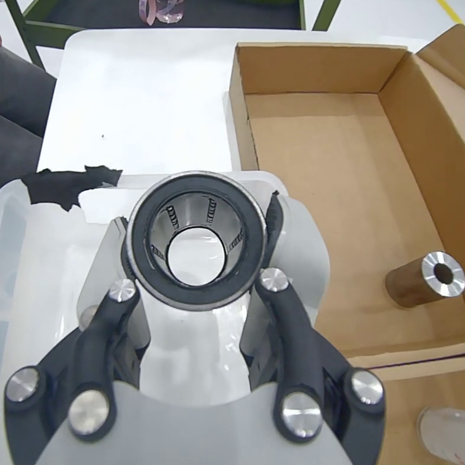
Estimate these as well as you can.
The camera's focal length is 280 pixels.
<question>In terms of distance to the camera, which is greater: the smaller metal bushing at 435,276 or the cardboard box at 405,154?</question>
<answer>cardboard box</answer>
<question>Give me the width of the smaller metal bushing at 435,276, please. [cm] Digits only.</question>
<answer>4</answer>
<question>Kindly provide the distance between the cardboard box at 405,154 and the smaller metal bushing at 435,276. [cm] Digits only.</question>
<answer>18</answer>
